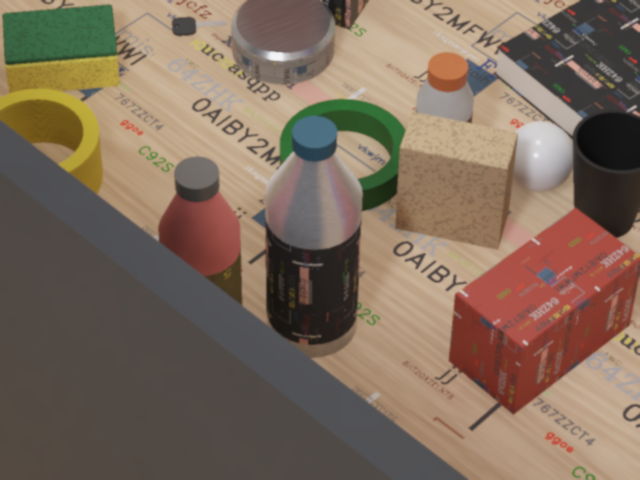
Give me the range from the camera to the ball at 542,157. I need it in feet. Just the number. 5.1
The point at 1,266 is how far from the camera, in feet? Just the number. 3.0
If I'm looking through this camera, how far away is the point at 56,414, in feet? Just the number. 3.2
What is the true 3D distance from the point at 479,159 to the box at 455,180, in feet? Just the number. 0.1
Am I right that the point at 95,278 is closer to the camera than the box at 455,180, or not? yes
i need the depth for the sponge at 61,48
I need it in feet. Just the number. 5.4
Straight-line distance, the sponge at 61,48 to the ball at 542,157, in feet? Just the number. 1.3
In this picture, how far from the camera is the point at 479,159, in feet? Just the number. 4.9
